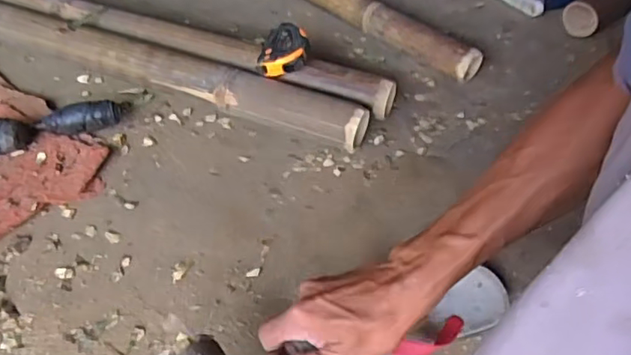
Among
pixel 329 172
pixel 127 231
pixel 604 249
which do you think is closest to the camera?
pixel 604 249

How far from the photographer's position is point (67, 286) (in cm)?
58.3

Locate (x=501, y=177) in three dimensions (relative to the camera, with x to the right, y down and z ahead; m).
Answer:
(0.127, 0.000, 0.392)

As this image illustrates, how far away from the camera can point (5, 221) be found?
61.7cm

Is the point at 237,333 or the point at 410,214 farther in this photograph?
the point at 410,214

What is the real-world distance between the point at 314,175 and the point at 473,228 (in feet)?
1.078

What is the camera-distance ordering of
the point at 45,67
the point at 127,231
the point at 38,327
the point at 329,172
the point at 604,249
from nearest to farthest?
the point at 604,249 → the point at 38,327 → the point at 127,231 → the point at 329,172 → the point at 45,67

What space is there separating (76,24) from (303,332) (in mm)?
612

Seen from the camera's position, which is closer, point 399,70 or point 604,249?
point 604,249

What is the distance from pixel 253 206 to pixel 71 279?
0.209 meters

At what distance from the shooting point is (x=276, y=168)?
696mm

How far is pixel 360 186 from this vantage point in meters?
0.685

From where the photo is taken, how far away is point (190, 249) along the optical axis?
0.622m

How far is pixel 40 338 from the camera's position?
545 mm

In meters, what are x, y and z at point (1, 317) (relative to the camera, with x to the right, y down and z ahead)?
(-0.310, 0.138, 0.554)

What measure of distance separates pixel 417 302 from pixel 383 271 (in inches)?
1.34

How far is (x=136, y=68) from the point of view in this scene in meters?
0.741

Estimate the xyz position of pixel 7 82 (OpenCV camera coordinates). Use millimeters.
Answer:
(-420, -129, 770)

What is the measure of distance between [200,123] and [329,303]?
411 millimetres

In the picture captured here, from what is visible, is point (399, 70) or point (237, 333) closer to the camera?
point (237, 333)

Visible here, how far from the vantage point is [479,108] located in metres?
0.772

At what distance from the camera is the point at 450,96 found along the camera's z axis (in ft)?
2.582
